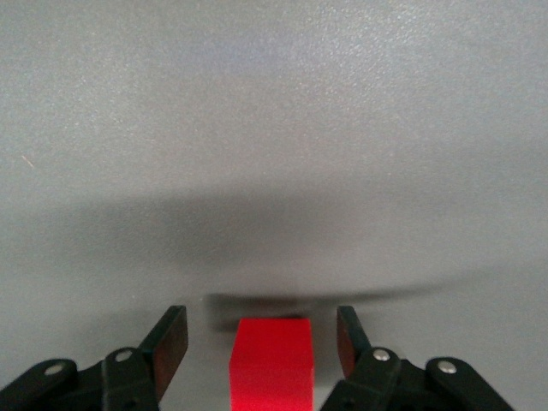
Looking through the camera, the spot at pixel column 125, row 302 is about 16.3 centimeters away.
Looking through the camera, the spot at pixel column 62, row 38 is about 14.1 centimeters away.
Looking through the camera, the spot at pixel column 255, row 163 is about 15.0 centimeters away.
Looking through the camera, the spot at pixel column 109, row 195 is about 15.3 centimeters away.
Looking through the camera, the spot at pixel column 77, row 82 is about 14.4 centimeters away.
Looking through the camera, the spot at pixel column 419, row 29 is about 13.8 centimeters away.
